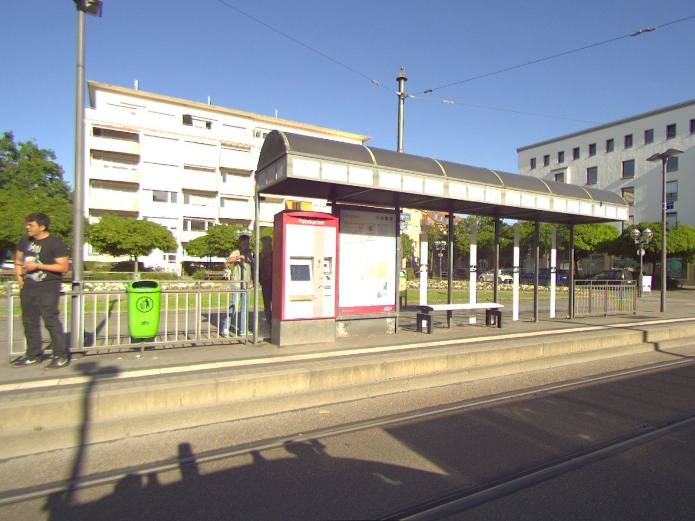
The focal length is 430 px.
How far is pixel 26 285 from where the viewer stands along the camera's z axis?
4.97 metres

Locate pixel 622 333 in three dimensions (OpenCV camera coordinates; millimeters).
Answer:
(5168, 1317, 7807)

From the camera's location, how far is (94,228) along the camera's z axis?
29987 mm

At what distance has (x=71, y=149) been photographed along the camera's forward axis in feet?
18.2

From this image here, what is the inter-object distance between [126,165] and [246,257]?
43885 mm

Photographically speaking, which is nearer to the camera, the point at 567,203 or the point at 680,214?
the point at 567,203

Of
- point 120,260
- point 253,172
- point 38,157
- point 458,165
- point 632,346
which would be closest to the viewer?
point 253,172

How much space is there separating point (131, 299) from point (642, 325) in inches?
359

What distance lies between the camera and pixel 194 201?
55.0 meters

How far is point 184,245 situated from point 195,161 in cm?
1138

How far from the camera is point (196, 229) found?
4711 centimetres

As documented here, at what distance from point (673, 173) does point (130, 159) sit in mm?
56002

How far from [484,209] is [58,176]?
76.8 m

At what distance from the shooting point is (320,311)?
656 cm

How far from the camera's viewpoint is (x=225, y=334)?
289 inches

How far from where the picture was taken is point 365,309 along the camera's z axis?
24.8 feet

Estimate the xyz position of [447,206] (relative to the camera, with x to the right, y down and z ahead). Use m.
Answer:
(2.00, -1.02, 8.45)

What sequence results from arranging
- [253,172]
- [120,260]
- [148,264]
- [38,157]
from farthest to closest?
[38,157], [120,260], [148,264], [253,172]

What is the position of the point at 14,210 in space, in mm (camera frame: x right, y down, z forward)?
(-20713, -2985, 27641)

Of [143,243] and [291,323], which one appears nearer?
[291,323]

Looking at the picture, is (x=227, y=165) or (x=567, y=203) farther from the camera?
(x=227, y=165)

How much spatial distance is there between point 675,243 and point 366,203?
3699 cm

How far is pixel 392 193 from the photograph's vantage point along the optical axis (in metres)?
7.74
